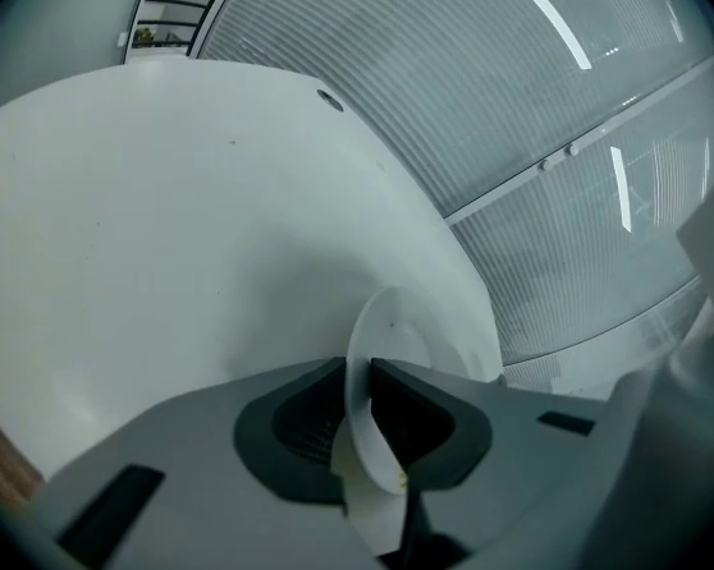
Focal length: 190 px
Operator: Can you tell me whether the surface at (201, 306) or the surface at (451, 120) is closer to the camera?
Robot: the surface at (201, 306)
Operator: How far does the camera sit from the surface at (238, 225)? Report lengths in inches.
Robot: 4.0 inches
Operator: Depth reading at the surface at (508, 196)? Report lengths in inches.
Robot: 18.1 inches
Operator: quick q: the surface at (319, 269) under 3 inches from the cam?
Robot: no
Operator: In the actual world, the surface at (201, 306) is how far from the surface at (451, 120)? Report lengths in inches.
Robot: 24.7 inches
